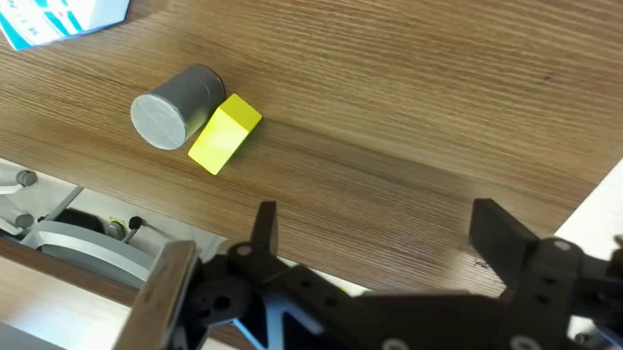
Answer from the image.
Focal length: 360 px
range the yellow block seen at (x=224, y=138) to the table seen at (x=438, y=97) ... 15.8cm
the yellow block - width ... 3.0cm
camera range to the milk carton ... 24.3cm
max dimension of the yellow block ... 6.4cm
